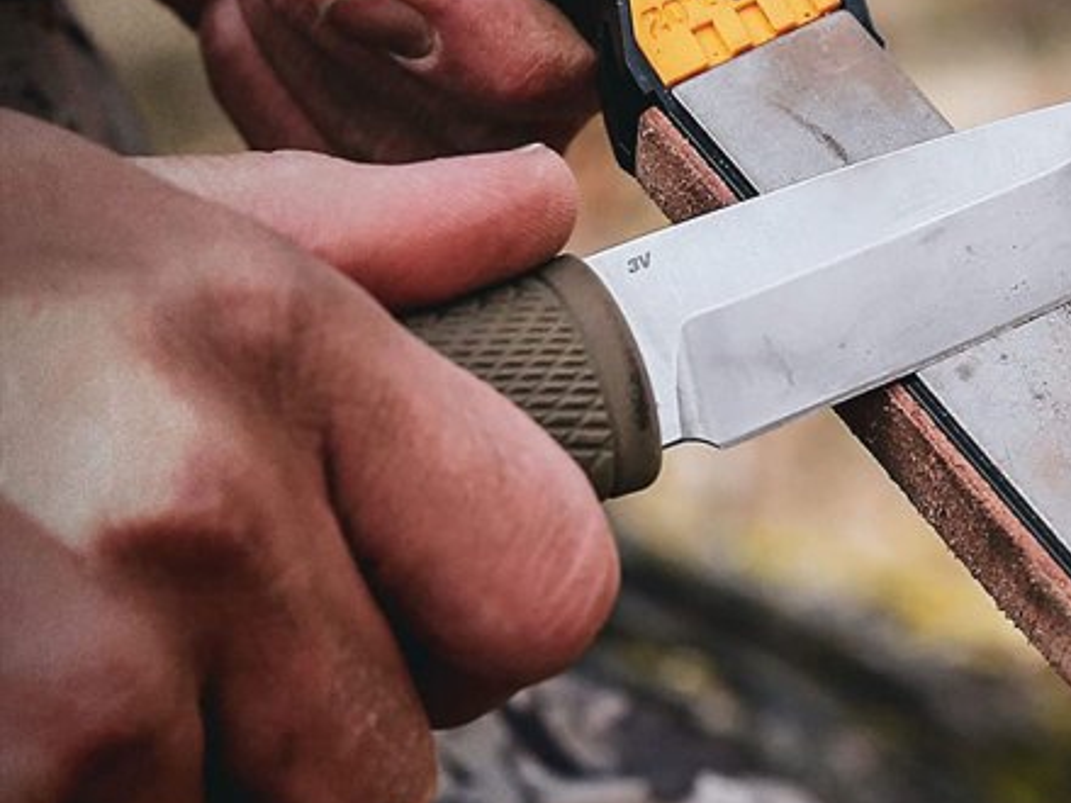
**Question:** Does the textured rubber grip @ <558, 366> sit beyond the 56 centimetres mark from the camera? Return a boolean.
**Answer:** false

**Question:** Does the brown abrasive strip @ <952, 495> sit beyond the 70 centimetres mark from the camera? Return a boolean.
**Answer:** false

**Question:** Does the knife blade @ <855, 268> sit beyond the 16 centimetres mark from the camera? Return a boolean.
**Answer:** true

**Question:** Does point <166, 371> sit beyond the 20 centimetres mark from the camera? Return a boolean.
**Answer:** true

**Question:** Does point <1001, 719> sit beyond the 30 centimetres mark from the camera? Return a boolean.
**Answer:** true

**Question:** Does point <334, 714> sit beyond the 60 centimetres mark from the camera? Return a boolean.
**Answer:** false

